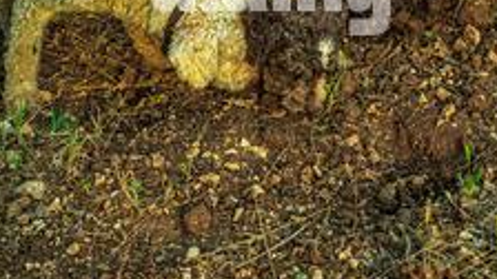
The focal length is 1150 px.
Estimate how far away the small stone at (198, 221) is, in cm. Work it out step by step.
Edges: (197, 202), (197, 236)
Physical size ≈ 10.9 cm
Size in pixels = 236 − 202 = 34 px
Depth = focal length × physical size ÷ size in pixels = 1150 × 10.9 ÷ 34 = 368.7 cm
